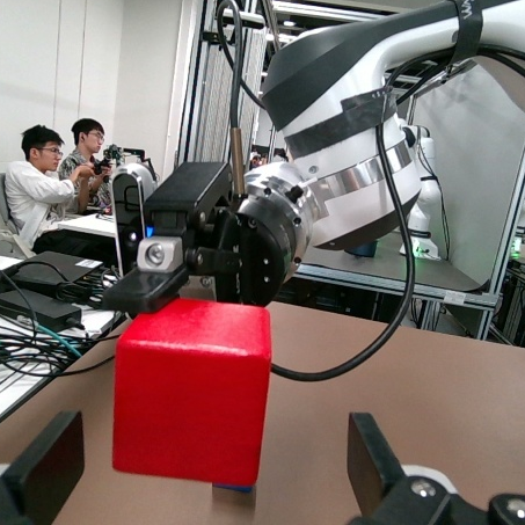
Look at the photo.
### Tell me how far into the scene the red block sits, measured from the camera. I need it in centimeters. No need to be exact. Tell me briefly.
It's about 20 cm away.

